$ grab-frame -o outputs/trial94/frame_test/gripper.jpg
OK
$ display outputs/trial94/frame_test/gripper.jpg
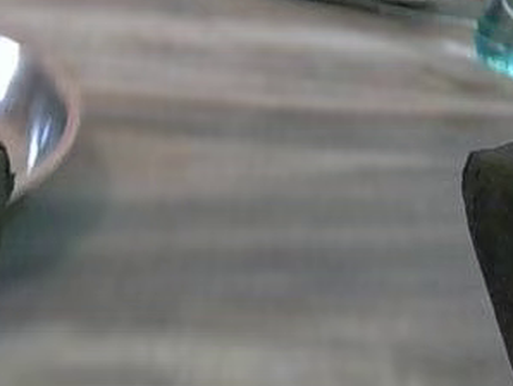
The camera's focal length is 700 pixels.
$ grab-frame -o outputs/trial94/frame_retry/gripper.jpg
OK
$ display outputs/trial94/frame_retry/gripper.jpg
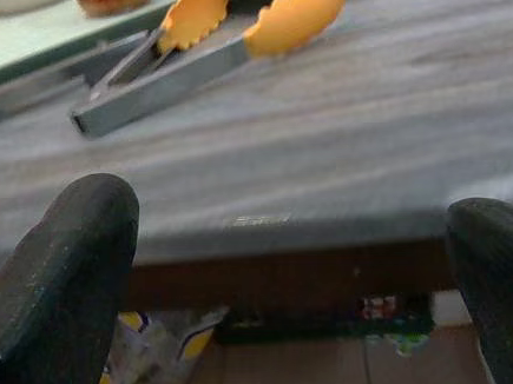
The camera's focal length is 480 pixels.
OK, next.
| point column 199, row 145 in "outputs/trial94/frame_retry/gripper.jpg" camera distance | 239 mm |
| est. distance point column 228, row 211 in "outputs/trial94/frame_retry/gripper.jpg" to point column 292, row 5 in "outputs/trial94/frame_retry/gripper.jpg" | 165 mm |
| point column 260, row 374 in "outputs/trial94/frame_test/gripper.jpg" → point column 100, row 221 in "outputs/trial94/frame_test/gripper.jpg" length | 83 mm |
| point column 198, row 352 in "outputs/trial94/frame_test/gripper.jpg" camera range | 209 mm |
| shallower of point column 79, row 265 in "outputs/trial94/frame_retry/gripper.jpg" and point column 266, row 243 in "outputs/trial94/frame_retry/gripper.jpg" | Point column 79, row 265 in "outputs/trial94/frame_retry/gripper.jpg" |
